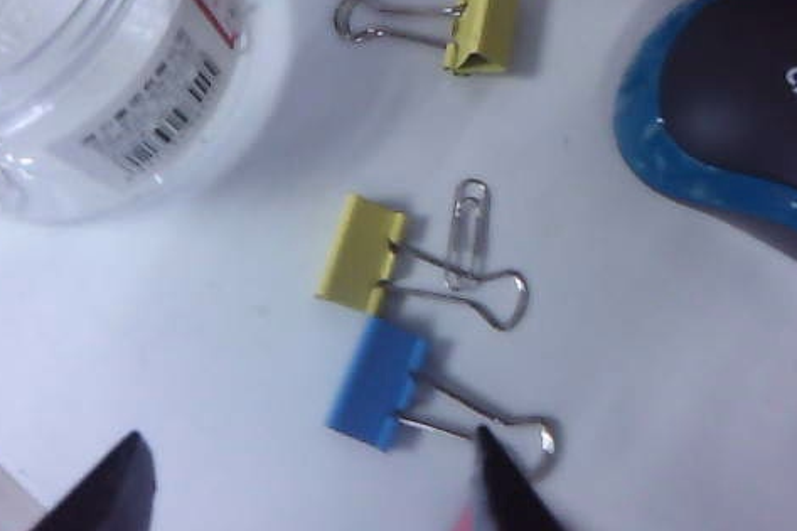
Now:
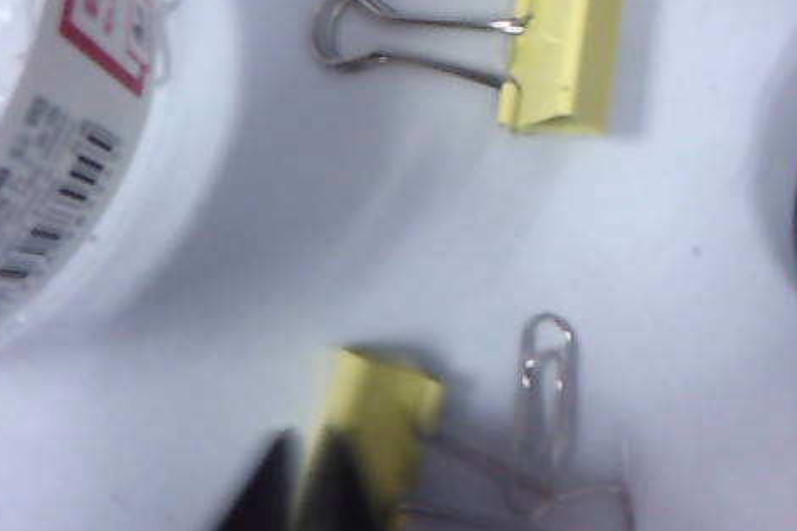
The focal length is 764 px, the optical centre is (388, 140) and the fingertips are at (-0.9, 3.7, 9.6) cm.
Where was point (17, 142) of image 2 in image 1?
[170, 50]
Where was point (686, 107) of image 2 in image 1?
[563, 56]
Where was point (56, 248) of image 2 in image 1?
[184, 129]
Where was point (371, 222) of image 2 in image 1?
[367, 127]
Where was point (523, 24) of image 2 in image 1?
[461, 9]
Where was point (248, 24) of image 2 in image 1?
[297, 17]
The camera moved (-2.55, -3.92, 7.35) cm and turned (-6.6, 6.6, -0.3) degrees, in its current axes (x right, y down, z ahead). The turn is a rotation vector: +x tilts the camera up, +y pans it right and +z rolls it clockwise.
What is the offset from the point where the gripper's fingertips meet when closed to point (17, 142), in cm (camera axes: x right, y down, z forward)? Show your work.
In image 1: (170, 50)
Lens distortion: small
Corrected for the turn = (170, 50) rotated by (6.6, -6.6, 0.3) degrees = (66, -48)
Shift in y = -48 - 142 = -190 px
Pixels from centre = -48 - 140 = -188 px
Depth = (focal length * move down - pixels from centre * move ahead) / shift = (764 * (-3.92) - (-188) * 7.35) / (-190) = (-2994.88 - (-1381.8)) / (-190) = -1613.08 / (-190) = 8.5 cm
Right of the camera = (x - centre x) * depth / focal length = (17 - 388) * 8.5 / 764 = -4.1 cm
Down from the camera = (y - centre y) * depth / focal length = (142 - 140) * 8.5 / 764 = 0.0 cm
Offset = (right, down, depth) - fingertips = (-4.1, 0.0, 8.5) - (-0.9, 3.7, 9.6) = (-3.2, -3.7, -1.1) cm
Is that point where the fingertips would close? no
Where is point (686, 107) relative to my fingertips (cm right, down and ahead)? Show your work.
In image 1: (563, 56)
Lens distortion: small
Corrected for the turn = (563, 56) rotated by (6.6, -6.6, 0.3) degrees = (475, -31)
Shift in x = 475 - 686 = -211 px
Pixels from centre = 475 - 388 = 87 px
Depth = (focal length * move right - pixels from centre * move ahead) / shift = (764 * (-2.55) - 87 * 7.35) / (-211) = (-1948.2 - 639.45) / (-211) = -2587.65 / (-211) = 12.3 cm
Right of the camera = (x - centre x) * depth / focal length = (686 - 388) * 12.3 / 764 = 4.8 cm
Down from the camera = (y - centre y) * depth / focal length = (107 - 140) * 12.3 / 764 = -0.5 cm
Offset = (right, down, depth) - fingertips = (4.8, -0.5, 12.3) - (-0.9, 3.7, 9.6) = (5.7, -4.2, 2.7) cm
Is that point where the fingertips would close? no
